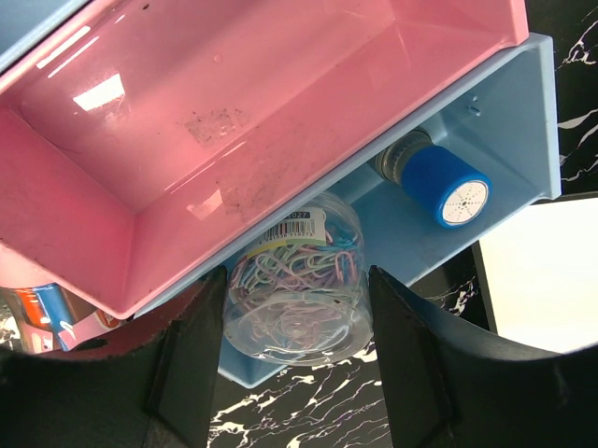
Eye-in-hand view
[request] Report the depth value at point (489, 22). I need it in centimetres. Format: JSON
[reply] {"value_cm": 12}
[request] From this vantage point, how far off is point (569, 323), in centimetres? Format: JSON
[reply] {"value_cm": 26}
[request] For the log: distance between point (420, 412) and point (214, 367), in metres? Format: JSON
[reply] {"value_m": 0.06}
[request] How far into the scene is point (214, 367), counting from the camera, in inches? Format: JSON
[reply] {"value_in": 5}
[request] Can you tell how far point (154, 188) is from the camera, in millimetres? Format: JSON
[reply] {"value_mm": 178}
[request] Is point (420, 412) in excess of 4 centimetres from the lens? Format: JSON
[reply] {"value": true}
